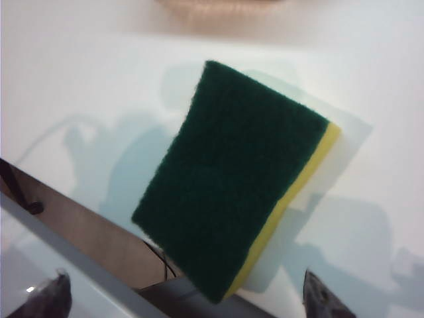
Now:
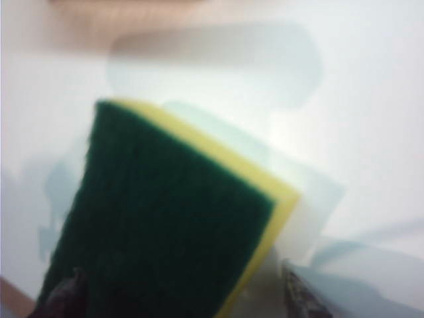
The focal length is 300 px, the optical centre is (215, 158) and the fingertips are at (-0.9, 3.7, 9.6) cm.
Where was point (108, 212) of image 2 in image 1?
[205, 137]
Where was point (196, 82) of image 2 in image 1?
[268, 57]
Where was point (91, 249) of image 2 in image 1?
[187, 163]
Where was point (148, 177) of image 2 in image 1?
[238, 111]
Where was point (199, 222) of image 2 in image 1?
[273, 138]
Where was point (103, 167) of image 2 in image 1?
[204, 106]
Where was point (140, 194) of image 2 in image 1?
[230, 122]
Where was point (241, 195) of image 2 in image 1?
[305, 117]
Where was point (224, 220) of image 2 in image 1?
[292, 134]
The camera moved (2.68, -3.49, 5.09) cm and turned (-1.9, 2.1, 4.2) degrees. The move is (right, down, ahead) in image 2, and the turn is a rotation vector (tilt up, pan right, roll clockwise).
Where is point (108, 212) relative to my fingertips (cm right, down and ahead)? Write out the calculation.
In image 1: (205, 137)
Lens distortion: small
Without the rotation = (205, 137) rotated by (1.9, -2.1, -4.2) degrees = (192, 128)
Shift in x = 192 - 108 = 84 px
Pixels from centre = 192 - 215 = -23 px
Depth = (focal length · move right - pixels from centre · move ahead) / shift = (300 · 2.68 - (-23) · 5.09) / 84 = (804 - (-117.07)) / 84 = 921.07 / 84 = 11.0 cm
Right of the camera = (x - centre x) · depth / focal length = (108 - 215) · 11.0 / 300 = -3.9 cm
Down from the camera = (y - centre y) · depth / focal length = (212 - 158) · 11.0 / 300 = 2.0 cm
Offset = (right, down, depth) - fingertips = (-3.9, 2.0, 11.0) - (-0.9, 3.7, 9.6) = (-3.0, -1.7, 1.4) cm
Is that point where the fingertips would close? no
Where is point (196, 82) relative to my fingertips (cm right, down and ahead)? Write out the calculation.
In image 1: (268, 57)
Lens distortion: small
Without the rotation = (268, 57) rotated by (1.9, -2.1, -4.2) degrees = (249, 43)
Shift in x = 249 - 196 = 53 px
Pixels from centre = 249 - 215 = 34 px
Depth = (focal length · move right - pixels from centre · move ahead) / shift = (300 · 2.68 - 34 · 5.09) / 53 = (804 - 173.06) / 53 = 630.94 / 53 = 11.9 cm
Right of the camera = (x - centre x) · depth / focal length = (196 - 215) · 11.9 / 300 = -0.8 cm
Down from the camera = (y - centre y) · depth / focal length = (82 - 158) · 11.9 / 300 = -3.0 cm
Offset = (right, down, depth) - fingertips = (-0.8, -3.0, 11.9) - (-0.9, 3.7, 9.6) = (0.1, -6.7, 2.3) cm
Is that point where the fingertips would close? no
